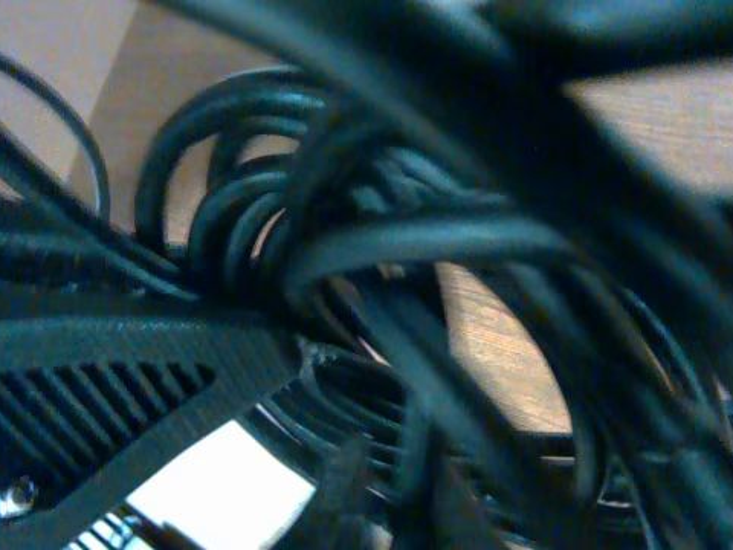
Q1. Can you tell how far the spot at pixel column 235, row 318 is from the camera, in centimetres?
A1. It's 9.2 cm away.

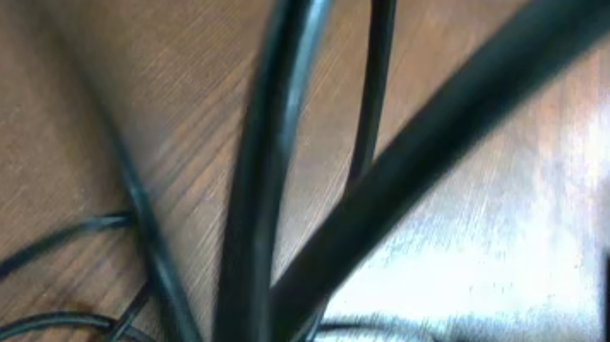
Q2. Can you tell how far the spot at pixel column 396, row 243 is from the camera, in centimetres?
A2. It's 36.8 cm away.

